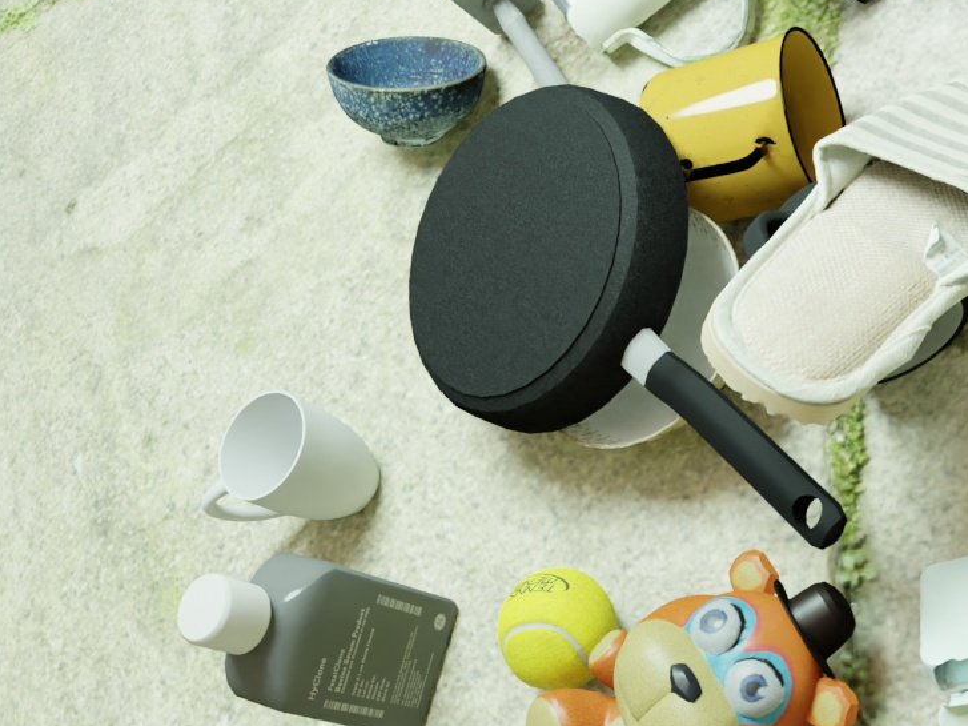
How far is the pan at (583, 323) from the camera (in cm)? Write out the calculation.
Edges: (597, 90), (809, 543)
Real size ≈ 26.7 cm
Apparent size = √((809 - 597)² + (543 - 90)²) = 500 px
Focal length ≈ 1220 px
Distance = focal length × real size / apparent size = 1220 × 26.7 / 500 = 65.1 cm
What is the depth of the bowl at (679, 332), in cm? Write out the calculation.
Edges: (720, 228), (592, 448)
Real size ≈ 14.6 cm
Apparent size = √((720 - 592)² + (448 - 228)²) = 255 px
Distance = focal length × real size / apparent size = 1220 × 14.6 / 255 = 69.9 cm
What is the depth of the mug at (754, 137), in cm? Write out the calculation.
Edges: (675, 153), (840, 98)
Real size ≈ 10.0 cm
Apparent size = √((840 - 675)² + (153 - 98)²) = 174 px
Distance = focal length × real size / apparent size = 1220 × 10.0 / 174 = 70.1 cm
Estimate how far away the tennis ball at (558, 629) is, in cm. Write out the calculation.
Edges: (555, 568), (555, 689)
Real size ≈ 6.6 cm
Apparent size = 689 - 568 = 121 px
Distance = focal length × real size / apparent size = 1220 × 6.6 / 121 = 66.5 cm
